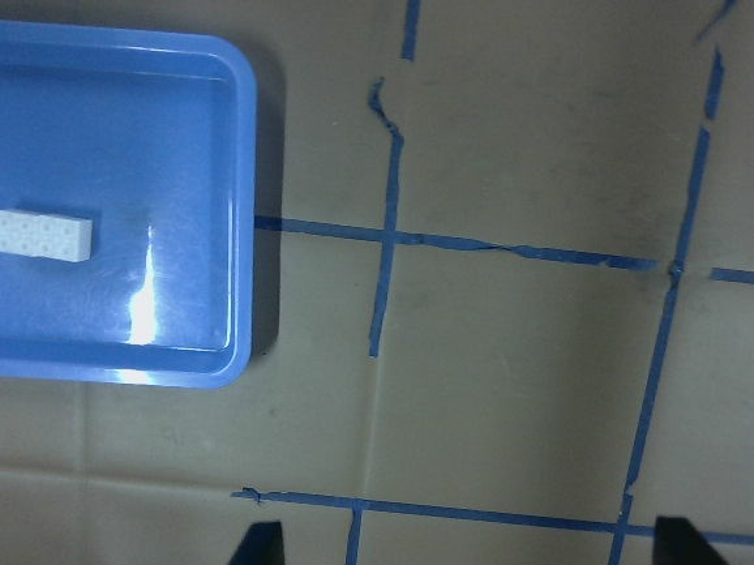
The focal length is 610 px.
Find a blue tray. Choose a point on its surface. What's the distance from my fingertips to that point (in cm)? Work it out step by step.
Where the fingertips would meet: at (464, 531), depth ≈ 16.0 cm
Blue tray: at (128, 124), depth ≈ 47.2 cm
Ahead = object depth − fingertip depth = 47.2 − 16.0 = 31.2 cm
Right of the fingertips ≈ -23.9 cm
Down from the fingertips ≈ -20.5 cm
Distance = √(ahead² + right² + down²) = √(31.2² + (-23.9)² + (-20.5)²) = 44.3 cm
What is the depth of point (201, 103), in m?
0.469
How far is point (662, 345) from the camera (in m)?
0.511
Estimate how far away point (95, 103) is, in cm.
46.9
